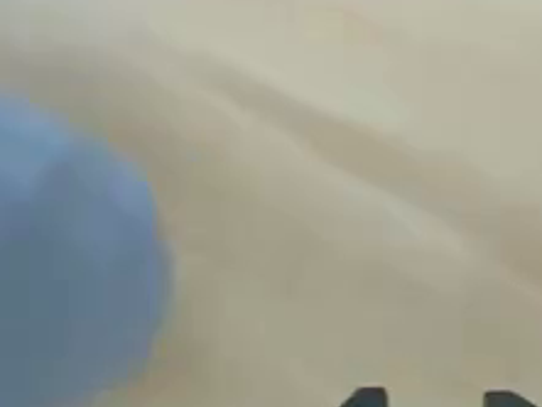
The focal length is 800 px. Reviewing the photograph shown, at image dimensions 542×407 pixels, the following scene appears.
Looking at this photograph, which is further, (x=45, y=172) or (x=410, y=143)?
(x=410, y=143)

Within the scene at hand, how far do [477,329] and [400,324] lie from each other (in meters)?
0.019

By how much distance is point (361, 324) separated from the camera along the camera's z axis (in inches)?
7.75

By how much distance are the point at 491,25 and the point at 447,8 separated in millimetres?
12

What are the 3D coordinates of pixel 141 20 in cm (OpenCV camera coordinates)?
(-3.3, -4.7, 22.0)

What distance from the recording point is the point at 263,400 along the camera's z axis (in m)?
0.204

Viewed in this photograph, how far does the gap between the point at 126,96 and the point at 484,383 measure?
4.66 inches

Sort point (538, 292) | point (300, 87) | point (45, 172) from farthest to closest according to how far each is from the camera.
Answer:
point (300, 87)
point (538, 292)
point (45, 172)

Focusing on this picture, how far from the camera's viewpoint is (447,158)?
0.631ft

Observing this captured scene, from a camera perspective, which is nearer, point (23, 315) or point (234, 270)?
point (23, 315)

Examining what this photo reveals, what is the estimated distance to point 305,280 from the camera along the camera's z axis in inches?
7.95

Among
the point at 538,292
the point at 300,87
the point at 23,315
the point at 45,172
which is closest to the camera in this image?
the point at 23,315

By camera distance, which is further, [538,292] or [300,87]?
[300,87]

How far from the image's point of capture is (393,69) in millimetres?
198

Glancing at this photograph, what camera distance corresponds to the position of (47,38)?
0.228m

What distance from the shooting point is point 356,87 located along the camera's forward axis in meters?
0.200

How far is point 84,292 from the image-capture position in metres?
0.164

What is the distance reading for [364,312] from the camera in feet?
0.646

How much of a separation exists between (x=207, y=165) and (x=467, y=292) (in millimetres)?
74

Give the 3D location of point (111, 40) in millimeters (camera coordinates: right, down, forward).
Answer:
(-41, -42, 222)

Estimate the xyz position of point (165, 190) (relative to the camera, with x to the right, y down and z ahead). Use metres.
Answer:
(-0.026, -0.003, 0.215)

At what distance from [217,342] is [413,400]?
5.3cm
